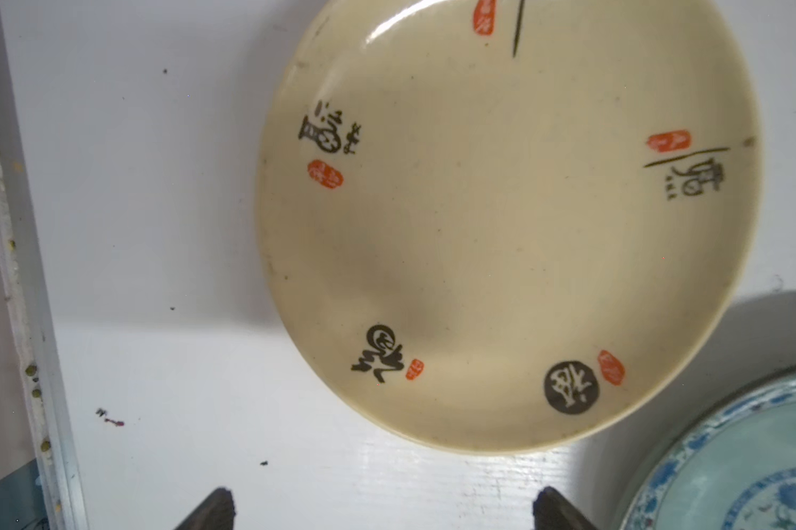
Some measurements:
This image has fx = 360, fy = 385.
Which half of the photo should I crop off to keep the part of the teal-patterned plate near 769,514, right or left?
left
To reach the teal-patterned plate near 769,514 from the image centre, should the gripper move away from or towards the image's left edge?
away from
